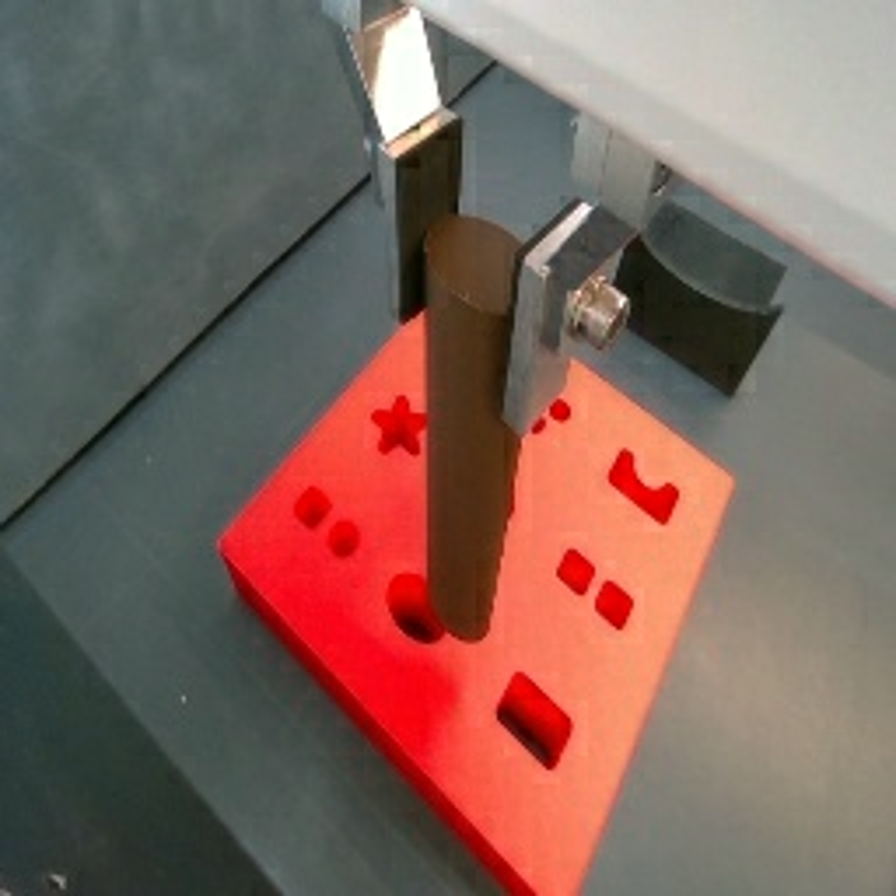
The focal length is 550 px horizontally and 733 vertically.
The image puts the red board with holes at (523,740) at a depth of 31.7 centimetres.
